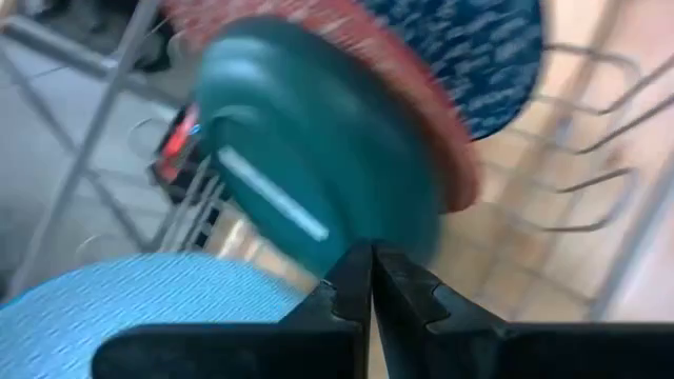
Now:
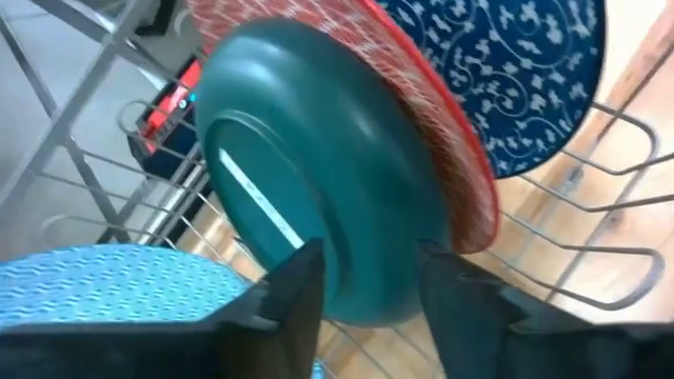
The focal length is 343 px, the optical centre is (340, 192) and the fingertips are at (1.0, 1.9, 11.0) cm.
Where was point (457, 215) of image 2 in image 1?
[448, 170]
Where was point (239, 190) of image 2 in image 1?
[250, 183]
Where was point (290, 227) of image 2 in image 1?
[300, 207]
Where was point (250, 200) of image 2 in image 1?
[261, 191]
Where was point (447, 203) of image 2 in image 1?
[434, 166]
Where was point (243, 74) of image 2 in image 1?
[233, 72]
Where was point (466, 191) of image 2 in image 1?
[448, 143]
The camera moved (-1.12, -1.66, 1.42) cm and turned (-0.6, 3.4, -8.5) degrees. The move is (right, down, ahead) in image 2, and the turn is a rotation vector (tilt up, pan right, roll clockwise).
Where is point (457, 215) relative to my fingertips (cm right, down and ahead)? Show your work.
Same point in image 1: (448, 170)
Lens distortion: small
Corrected for the turn = (448, 170) rotated by (0.6, -3.4, 8.5) degrees = (428, 181)
Shift in y = 181 − 215 = -34 px
Pixels from centre = 181 − 192 = -11 px
Depth = (focal length × move down − pixels from centre × move ahead) ÷ shift = (343 × (-1.66) − (-11) × 1.42) ÷ (-34) = (-569.38 − (-15.62)) ÷ (-34) = -553.76 ÷ (-34) = 16.3 cm
Right of the camera = (x − centre x) × depth ÷ focal length = (457 − 340) × 16.3 ÷ 343 = 5.6 cm
Down from the camera = (y − centre y) × depth ÷ focal length = (215 − 192) × 16.3 ÷ 343 = 1.1 cm
From the fingertips = (right, down, depth) − fingertips = (5.6, 1.1, 16.3) − (1.0, 1.9, 11.0) = (4.6, -0.8, 5.3) cm
Between the fingers? no
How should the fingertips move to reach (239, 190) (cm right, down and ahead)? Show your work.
Same point in image 1: (250, 183)
Lens distortion: small
Corrected for the turn = (250, 183) rotated by (0.6, -3.4, 8.5) degrees = (231, 164)
Shift in y = 164 − 190 = -26 px
Pixels from centre = 164 − 192 = -28 px
Depth = (focal length × move down − pixels from centre × move ahead) ÷ shift = (343 × (-1.66) − (-28) × 1.42) ÷ (-26) = (-569.38 − (-39.76)) ÷ (-26) = -529.62 ÷ (-26) = 20.4 cm
Right of the camera = (x − centre x) × depth ÷ focal length = (239 − 340) × 20.4 ÷ 343 = -6.0 cm
Down from the camera = (y − centre y) × depth ÷ focal length = (190 − 192) × 20.4 ÷ 343 = -0.1 cm
From the fingertips = (right, down, depth) − fingertips = (-6.0, -0.1, 20.4) − (1.0, 1.9, 11.0) = (-7.0, -2.0, 9.4) cm
Between the fingers? no
